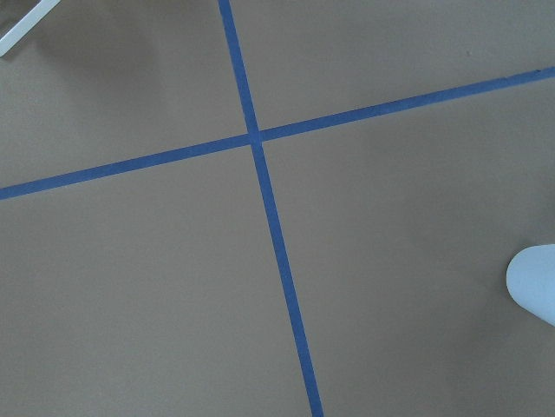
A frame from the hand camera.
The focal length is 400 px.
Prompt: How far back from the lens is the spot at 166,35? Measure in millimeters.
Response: ~357 mm

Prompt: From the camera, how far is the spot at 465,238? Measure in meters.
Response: ~0.360 m

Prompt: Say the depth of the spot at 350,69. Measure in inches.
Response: ~14.2 in

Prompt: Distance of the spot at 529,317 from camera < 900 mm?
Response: yes

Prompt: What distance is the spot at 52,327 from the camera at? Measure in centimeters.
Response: ~34.9 cm

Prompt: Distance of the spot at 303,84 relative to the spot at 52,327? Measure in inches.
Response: ~12.0 in

